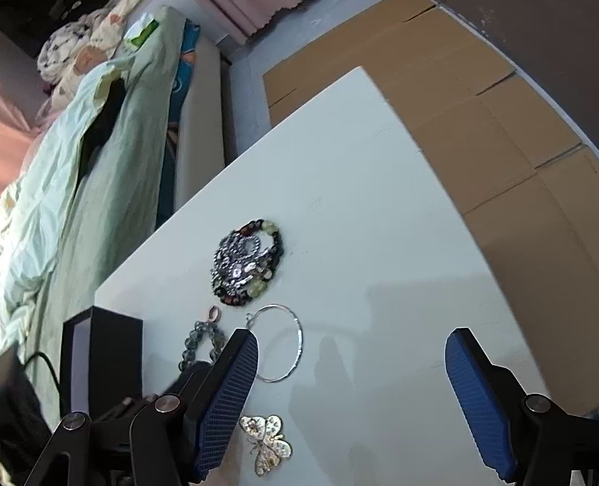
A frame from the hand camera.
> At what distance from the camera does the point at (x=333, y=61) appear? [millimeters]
1031 mm
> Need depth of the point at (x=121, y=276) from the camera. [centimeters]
39.0 cm
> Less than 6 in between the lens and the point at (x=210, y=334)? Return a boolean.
False
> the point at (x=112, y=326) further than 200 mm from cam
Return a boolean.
True
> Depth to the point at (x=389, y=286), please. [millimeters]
178 mm
